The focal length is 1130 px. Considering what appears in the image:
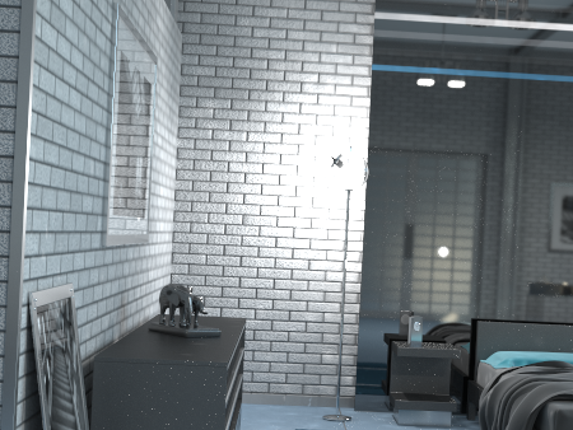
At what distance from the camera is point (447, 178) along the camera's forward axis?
302 inches

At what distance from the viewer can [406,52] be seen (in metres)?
7.67

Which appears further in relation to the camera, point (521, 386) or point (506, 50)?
point (506, 50)

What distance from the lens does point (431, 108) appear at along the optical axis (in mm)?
7669

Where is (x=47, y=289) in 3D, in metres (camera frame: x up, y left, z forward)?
(-0.24, 0.76, 3.65)

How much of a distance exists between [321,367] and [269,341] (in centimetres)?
40

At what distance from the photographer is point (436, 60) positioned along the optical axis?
25.2 feet

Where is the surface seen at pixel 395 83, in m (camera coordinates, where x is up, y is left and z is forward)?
(0.89, -0.74, 7.67)

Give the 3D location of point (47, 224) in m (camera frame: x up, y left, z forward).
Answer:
(-0.03, 0.76, 3.66)

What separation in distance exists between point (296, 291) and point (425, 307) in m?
0.90

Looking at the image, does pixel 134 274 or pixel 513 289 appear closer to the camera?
pixel 134 274

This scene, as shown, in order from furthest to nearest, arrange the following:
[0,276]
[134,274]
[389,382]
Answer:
[389,382], [134,274], [0,276]

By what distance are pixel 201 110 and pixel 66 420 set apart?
432 centimetres

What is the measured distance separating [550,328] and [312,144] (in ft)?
6.74

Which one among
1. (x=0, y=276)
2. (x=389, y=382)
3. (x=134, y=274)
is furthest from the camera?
(x=389, y=382)

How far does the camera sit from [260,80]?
308 inches

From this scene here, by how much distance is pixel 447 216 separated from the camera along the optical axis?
766cm

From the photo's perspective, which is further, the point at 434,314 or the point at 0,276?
the point at 434,314

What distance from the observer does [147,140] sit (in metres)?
5.99

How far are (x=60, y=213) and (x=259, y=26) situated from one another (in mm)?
4212

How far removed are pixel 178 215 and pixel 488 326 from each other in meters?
2.24

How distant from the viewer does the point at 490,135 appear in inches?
302

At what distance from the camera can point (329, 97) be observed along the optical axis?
7.82m
